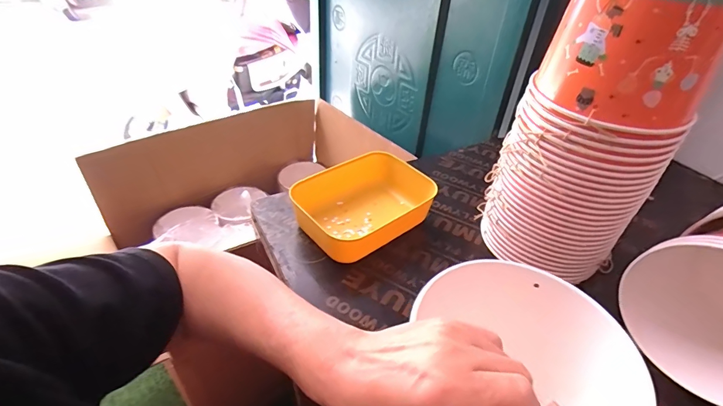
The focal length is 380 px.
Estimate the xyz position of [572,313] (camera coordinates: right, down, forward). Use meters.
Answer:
(0.183, 0.096, 0.331)

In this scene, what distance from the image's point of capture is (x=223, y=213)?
43.98 inches

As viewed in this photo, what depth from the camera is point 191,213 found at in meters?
1.127

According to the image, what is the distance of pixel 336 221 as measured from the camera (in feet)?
1.849

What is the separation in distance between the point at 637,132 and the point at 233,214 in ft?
3.272

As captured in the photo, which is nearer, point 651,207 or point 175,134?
point 651,207

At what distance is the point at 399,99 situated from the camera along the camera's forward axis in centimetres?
99.6

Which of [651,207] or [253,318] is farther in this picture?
[651,207]

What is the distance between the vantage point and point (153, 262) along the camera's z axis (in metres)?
0.308

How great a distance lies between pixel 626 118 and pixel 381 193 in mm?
347

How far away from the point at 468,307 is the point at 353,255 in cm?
18.2

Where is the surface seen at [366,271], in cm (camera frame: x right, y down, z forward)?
(0.6, 8.9, 48.9)

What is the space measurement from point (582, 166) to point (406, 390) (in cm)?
33.0

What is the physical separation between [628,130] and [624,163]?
0.054 meters

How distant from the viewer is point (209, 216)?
1107 millimetres

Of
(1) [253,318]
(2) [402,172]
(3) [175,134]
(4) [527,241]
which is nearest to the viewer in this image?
(1) [253,318]

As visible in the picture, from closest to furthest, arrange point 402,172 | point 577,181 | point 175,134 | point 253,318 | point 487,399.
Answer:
point 487,399, point 253,318, point 577,181, point 402,172, point 175,134

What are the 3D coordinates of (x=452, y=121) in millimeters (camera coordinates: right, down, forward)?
(211, -191, 886)

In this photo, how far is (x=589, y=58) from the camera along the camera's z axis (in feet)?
1.157

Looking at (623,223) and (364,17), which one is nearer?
(623,223)

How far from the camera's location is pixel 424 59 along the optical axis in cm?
88.7

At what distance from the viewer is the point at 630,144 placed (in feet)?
1.218

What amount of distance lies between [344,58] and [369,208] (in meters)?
0.767
